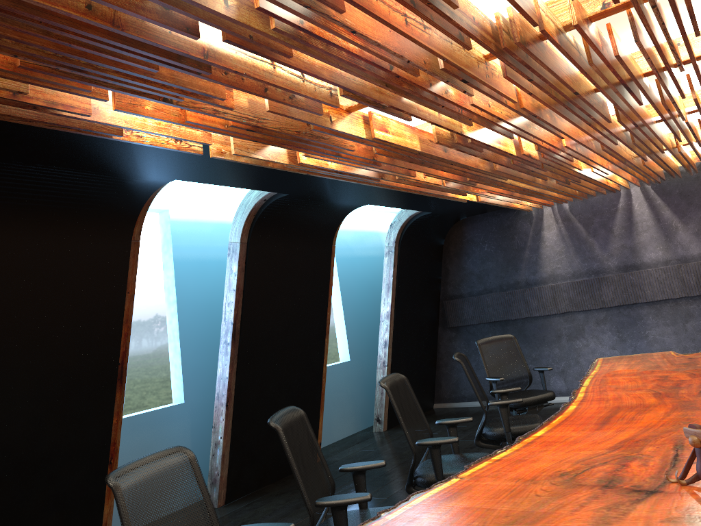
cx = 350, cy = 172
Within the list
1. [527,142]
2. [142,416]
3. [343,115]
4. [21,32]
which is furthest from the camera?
[142,416]

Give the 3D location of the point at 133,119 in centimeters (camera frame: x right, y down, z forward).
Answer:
(-124, -31, 345)

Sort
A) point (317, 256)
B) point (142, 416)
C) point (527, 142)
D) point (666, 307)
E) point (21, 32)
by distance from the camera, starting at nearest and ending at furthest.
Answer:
point (21, 32) < point (527, 142) < point (142, 416) < point (317, 256) < point (666, 307)

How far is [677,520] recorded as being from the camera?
2157 mm

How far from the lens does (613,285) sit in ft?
29.1

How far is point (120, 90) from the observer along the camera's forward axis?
2.90 meters

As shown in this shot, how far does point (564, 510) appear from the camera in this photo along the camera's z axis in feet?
7.95

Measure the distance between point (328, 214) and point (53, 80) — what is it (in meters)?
4.91

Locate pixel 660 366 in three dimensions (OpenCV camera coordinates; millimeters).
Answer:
(2966, 1845, 5735)

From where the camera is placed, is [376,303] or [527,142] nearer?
[527,142]

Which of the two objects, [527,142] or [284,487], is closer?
[527,142]

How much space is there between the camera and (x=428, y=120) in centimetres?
411

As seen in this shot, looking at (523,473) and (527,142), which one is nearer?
(523,473)

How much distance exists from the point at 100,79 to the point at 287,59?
863 millimetres

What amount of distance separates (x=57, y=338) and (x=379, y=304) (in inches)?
258

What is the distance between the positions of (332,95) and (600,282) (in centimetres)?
697

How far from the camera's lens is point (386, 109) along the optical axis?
377 centimetres

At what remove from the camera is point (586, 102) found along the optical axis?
4.24 meters

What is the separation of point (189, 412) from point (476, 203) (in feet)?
15.6

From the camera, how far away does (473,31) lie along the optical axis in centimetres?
291

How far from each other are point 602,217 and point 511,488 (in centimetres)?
704

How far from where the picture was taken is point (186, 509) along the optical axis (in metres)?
2.71

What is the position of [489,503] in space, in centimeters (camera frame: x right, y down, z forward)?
(61, 145, 265)
